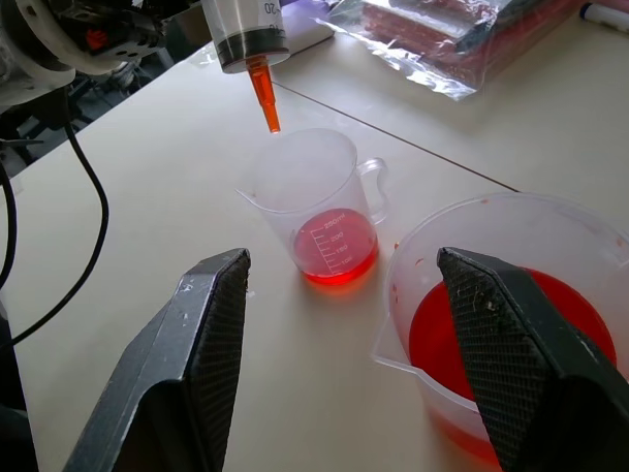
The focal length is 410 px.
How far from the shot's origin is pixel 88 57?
0.22 m

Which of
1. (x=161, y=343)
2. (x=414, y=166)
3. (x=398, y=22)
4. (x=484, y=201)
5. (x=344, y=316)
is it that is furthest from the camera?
(x=398, y=22)

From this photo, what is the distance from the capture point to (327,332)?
0.922 ft

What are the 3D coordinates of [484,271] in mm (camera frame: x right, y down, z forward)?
(33, 7, 79)

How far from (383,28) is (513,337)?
46.9cm

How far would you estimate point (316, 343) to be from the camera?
10.96 inches

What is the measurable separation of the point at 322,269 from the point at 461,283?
195mm

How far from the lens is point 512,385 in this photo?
0.07 metres

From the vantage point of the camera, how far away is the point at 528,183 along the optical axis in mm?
305

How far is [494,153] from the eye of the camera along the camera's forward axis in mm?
333

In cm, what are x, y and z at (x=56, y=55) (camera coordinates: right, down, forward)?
(-13.8, -9.7, 21.6)

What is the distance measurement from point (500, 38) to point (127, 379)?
0.43m

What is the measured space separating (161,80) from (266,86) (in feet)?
1.60

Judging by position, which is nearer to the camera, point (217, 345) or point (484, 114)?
point (217, 345)

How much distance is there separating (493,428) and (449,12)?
16.50 inches

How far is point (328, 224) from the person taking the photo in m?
0.26

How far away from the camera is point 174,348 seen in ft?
0.20

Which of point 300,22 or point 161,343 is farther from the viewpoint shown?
point 300,22

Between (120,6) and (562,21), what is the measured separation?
0.41 m

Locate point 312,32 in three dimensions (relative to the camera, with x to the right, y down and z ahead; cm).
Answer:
(-0.3, -25.6, 51.4)

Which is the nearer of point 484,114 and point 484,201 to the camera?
point 484,201

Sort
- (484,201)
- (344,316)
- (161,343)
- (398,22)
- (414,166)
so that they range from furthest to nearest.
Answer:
(398,22) > (414,166) > (344,316) > (484,201) > (161,343)

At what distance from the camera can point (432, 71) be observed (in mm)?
389
